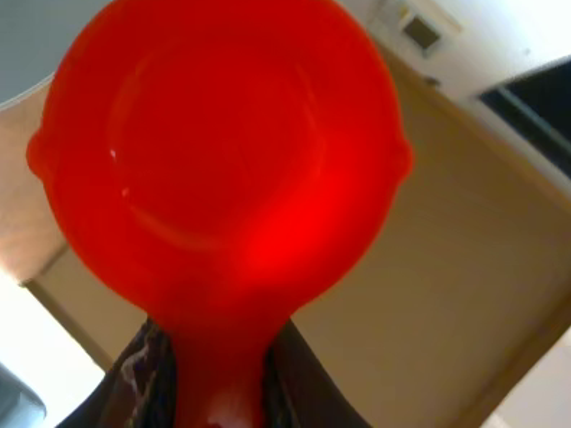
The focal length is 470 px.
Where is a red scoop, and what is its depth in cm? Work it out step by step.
Pixel: (219, 153)
Edges: (90, 269), (395, 91)
Size in pixels = sqrt((395 - 90)^2 + (269 - 91)^2) = 353 px
Physical size ≈ 5.8 cm
Depth = focal length * physical size / size in pixels = 470 * 5.8 / 353 = 7.7 cm
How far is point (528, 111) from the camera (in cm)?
78.4
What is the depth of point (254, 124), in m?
0.077
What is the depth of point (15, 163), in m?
0.438
